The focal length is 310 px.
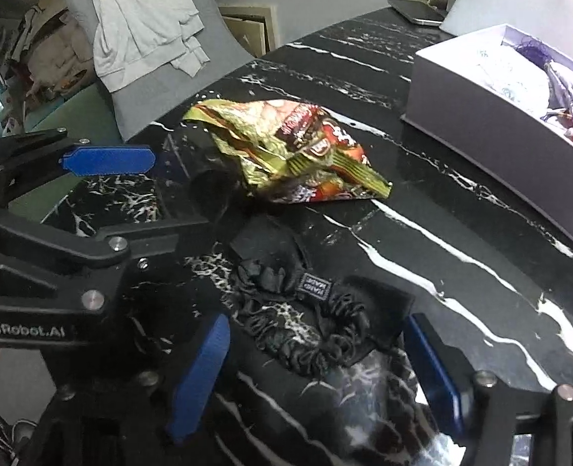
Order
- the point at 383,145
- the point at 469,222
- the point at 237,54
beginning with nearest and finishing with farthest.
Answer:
1. the point at 469,222
2. the point at 383,145
3. the point at 237,54

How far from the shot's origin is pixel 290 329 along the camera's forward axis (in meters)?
0.14

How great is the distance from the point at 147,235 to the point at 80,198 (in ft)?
0.54

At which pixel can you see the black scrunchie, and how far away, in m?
[312,320], 0.139 m

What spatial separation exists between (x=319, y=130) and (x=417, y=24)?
38.3cm

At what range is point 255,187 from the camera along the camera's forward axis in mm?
152

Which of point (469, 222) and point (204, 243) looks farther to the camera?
point (469, 222)

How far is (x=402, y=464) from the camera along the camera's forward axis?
95 millimetres

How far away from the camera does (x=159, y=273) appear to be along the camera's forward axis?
0.540ft

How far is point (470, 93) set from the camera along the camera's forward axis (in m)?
0.15

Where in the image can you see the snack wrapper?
(287, 152)

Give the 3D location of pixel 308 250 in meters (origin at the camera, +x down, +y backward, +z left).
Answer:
(0.009, -0.161, -0.011)

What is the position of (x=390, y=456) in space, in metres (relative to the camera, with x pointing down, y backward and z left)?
(0.096, -0.099, -0.042)

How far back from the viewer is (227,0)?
0.84 metres

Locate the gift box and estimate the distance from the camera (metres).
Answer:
(531, 168), 0.142 metres

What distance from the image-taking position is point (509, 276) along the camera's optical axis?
134 mm

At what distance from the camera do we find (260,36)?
84.1cm

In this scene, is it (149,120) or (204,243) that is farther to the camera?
(149,120)

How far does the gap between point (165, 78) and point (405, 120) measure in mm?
772

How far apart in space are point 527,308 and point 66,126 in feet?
3.43
